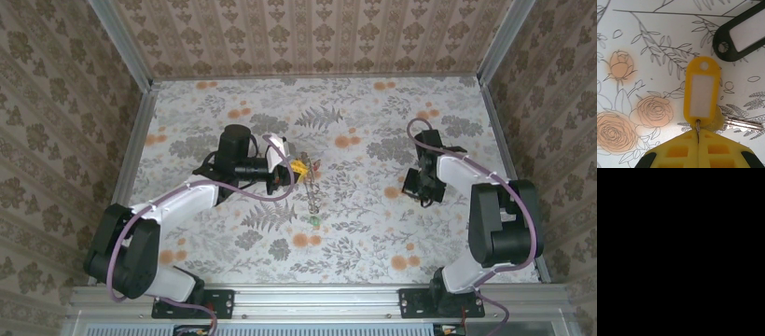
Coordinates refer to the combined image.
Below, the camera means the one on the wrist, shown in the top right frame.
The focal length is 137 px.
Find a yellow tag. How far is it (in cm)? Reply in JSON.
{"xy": [702, 91], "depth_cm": 9.0}
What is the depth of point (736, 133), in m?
0.10
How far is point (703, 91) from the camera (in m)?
0.09
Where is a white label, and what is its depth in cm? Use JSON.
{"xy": [751, 29], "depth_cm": 7.8}
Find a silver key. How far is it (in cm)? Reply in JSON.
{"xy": [742, 123], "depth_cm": 10.0}
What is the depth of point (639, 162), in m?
0.06
